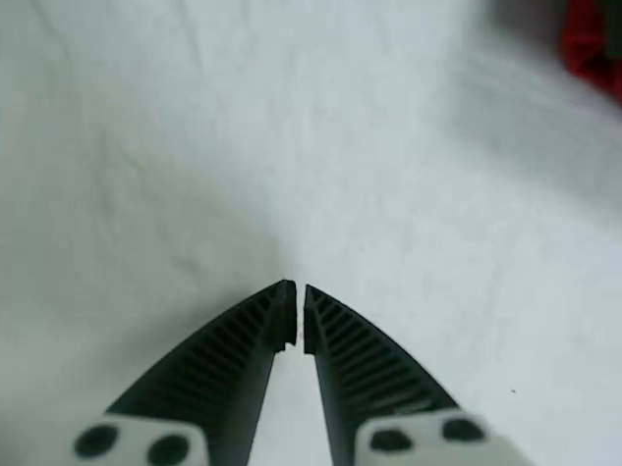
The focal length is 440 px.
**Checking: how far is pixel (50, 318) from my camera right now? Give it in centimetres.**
12.3 cm

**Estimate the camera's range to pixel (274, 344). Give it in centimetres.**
11.5 cm

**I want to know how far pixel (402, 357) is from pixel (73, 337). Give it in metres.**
0.090 m

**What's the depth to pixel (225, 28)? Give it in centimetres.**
12.9 cm

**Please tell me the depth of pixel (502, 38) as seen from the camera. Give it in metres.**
0.143 m

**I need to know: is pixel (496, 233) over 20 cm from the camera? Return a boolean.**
false

